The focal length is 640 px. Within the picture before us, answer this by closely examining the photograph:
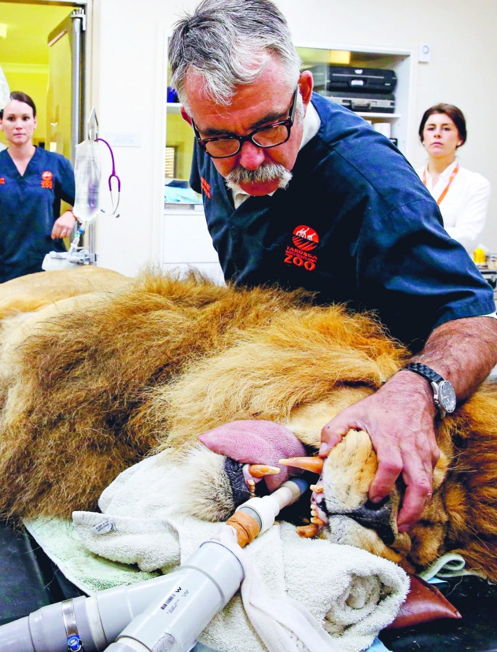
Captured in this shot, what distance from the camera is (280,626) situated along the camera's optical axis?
0.71m

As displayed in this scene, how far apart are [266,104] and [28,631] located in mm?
1010

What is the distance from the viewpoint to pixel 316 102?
1608 millimetres

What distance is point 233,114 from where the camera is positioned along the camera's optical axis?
127 cm

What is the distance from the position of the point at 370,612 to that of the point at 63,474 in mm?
575

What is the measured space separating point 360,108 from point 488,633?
5236 millimetres

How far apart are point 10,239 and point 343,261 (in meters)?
2.59

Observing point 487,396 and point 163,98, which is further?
point 163,98

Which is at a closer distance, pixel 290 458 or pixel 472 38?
pixel 290 458

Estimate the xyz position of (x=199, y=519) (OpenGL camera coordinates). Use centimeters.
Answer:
(-7, -28, -91)

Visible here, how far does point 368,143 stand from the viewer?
1.46m

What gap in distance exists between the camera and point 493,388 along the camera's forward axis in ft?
3.97

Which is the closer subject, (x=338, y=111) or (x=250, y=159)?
(x=250, y=159)

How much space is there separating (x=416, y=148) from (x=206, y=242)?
2098 mm

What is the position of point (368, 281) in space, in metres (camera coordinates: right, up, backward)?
(0.25, 0.09, -1.36)

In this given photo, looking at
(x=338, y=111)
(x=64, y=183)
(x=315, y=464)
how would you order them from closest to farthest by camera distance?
(x=315, y=464) → (x=338, y=111) → (x=64, y=183)

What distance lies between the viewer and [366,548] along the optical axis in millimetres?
839

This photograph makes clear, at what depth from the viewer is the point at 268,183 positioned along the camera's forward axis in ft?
4.61

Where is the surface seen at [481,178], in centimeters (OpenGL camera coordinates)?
(165, 104, -450)

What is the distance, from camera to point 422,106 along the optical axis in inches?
225

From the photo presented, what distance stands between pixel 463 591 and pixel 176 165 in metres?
4.91

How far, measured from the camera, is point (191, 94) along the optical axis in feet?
4.36

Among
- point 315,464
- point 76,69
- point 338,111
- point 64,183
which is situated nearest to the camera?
point 315,464
